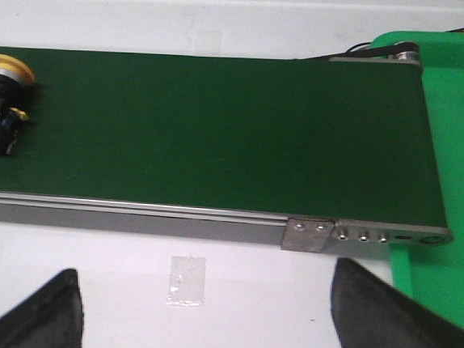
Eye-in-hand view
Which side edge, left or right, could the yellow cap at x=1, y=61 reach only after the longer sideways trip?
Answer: Right
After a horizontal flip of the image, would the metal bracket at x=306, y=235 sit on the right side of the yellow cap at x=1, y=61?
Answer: No
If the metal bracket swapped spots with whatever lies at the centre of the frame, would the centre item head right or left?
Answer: Right
